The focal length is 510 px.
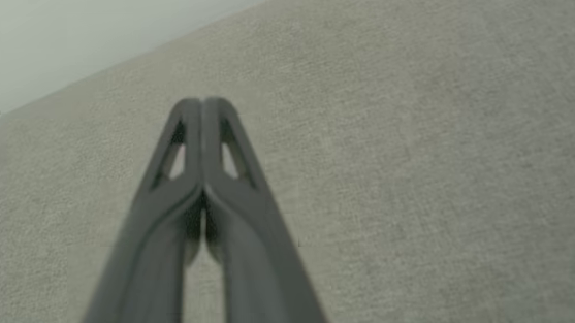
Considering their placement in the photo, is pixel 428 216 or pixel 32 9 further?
pixel 32 9

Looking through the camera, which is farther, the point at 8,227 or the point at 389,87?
the point at 8,227

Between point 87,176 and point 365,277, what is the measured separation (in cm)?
22.4

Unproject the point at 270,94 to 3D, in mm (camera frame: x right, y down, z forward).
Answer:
(-11, -46, 344)

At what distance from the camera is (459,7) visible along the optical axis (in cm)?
33.3

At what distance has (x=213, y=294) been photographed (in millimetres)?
256

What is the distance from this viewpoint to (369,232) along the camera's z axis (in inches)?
9.83

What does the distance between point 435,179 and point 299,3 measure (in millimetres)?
234

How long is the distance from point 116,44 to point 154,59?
247mm

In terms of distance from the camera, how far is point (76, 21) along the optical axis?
648 millimetres

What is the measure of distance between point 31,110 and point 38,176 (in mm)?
166

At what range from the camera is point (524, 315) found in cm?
21.0

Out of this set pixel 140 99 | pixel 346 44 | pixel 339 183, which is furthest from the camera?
pixel 140 99

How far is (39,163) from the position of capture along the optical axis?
408 mm

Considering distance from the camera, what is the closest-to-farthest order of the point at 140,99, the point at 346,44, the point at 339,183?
the point at 339,183, the point at 346,44, the point at 140,99

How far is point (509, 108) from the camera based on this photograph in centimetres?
26.6

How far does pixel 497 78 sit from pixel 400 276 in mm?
121

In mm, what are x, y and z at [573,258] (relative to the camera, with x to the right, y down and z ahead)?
(106, 35, 216)

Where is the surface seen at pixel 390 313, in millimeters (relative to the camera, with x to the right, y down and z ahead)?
(40, 60, 225)

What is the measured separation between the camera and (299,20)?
1.331 ft

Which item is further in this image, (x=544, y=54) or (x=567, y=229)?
(x=544, y=54)

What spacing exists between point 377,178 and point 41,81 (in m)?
0.62

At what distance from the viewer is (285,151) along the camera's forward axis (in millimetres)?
302
